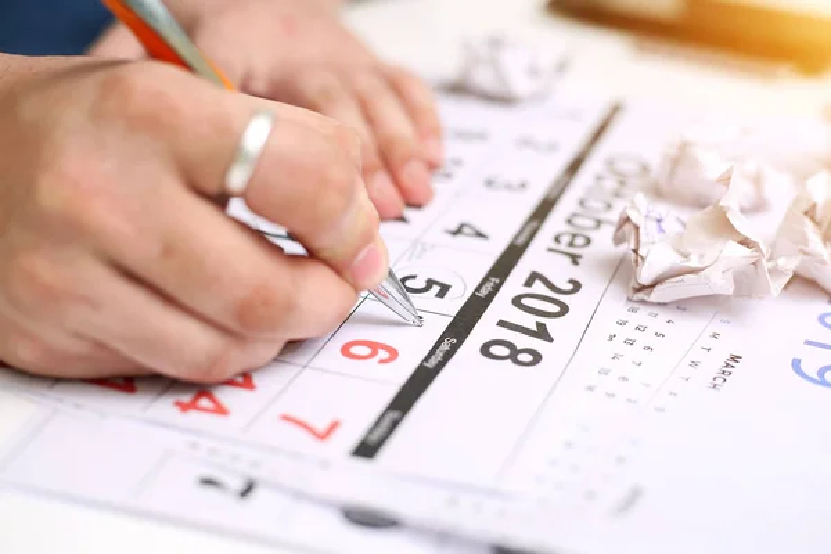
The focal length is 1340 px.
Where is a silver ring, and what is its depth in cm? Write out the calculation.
Pixel: (248, 153)
Edges: (230, 194), (267, 111)
Size in pixels = sqrt((267 - 230)^2 + (194 - 111)^2) = 91 px
Real size ≈ 2.0 cm
Distance from the camera = focal length * real size / size in pixels = 1340 * 2.0 / 91 = 29.5 cm
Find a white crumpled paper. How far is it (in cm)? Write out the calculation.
Pixel: (697, 252)
Edges: (614, 238), (792, 269)
Size in pixels = sqrt((792 - 614)^2 + (269 - 238)^2) = 181 px
Real size ≈ 4.8 cm
Distance from the camera = focal length * real size / size in pixels = 1340 * 4.8 / 181 = 35.5 cm
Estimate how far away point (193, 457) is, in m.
0.294
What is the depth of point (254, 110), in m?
0.297
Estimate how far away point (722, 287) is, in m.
0.343
